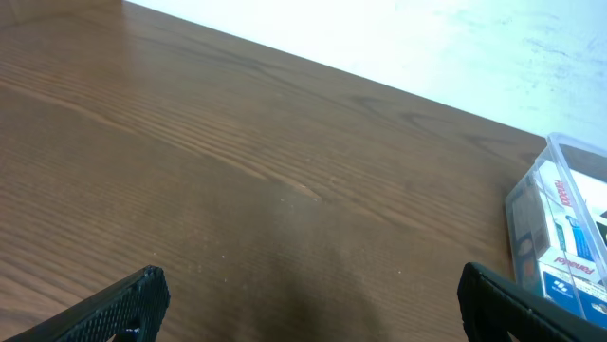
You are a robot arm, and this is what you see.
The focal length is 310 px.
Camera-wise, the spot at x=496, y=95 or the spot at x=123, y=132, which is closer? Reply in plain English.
The spot at x=123, y=132, I think.
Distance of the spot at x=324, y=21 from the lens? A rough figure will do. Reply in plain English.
Close to 22 in.
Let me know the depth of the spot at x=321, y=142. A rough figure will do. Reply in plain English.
It's roughly 16 in from the lens.
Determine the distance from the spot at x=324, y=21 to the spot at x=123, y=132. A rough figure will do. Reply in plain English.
Roughly 16 in.
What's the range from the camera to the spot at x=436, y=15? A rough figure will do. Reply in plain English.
Somewhere near 20 in.
